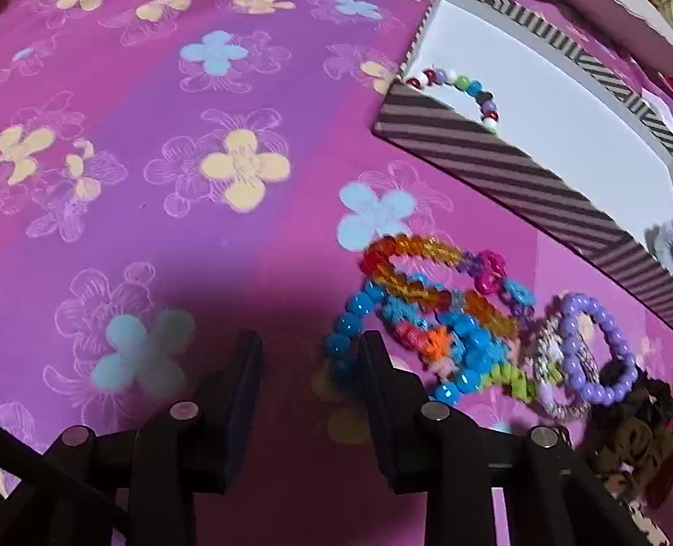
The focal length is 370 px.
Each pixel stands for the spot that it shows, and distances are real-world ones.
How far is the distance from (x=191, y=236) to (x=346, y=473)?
0.357 feet

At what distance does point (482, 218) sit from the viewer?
177 mm

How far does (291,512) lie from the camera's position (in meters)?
0.111

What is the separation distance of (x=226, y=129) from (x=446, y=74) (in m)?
0.145

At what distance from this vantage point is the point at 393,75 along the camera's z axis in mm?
202

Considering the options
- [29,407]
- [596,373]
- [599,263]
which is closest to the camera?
[29,407]

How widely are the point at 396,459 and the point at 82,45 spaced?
26.3cm

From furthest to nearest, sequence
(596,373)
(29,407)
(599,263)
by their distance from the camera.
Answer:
1. (599,263)
2. (596,373)
3. (29,407)

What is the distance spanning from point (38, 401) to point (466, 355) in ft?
0.544

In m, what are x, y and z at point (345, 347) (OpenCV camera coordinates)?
(0.003, 0.027, 0.132)

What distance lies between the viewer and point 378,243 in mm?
148

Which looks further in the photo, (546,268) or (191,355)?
(546,268)

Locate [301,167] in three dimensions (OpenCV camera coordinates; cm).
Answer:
(-1.6, -4.8, 16.1)

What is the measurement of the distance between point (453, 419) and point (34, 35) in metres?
0.316

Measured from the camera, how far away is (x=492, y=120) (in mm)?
195

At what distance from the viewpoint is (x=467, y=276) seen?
0.163m

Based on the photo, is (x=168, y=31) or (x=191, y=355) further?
(x=168, y=31)

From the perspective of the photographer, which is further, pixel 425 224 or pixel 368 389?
pixel 425 224

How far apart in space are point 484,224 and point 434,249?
4.1cm

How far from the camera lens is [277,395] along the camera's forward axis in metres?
0.125

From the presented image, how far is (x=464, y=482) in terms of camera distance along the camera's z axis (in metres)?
0.058

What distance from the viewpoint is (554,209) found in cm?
16.6

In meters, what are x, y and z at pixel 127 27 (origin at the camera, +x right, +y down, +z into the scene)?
(-0.130, -0.154, 0.165)
